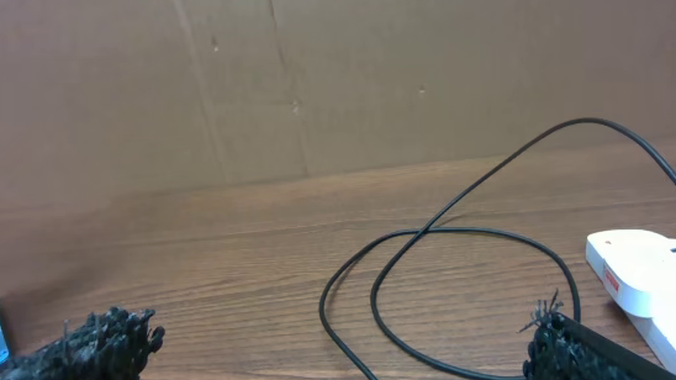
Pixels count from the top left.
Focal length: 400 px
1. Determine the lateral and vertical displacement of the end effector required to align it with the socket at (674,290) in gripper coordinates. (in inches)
right by 8.4 inches; down by 3.9 inches
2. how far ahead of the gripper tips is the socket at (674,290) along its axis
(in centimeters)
approx. 13.6 centimeters
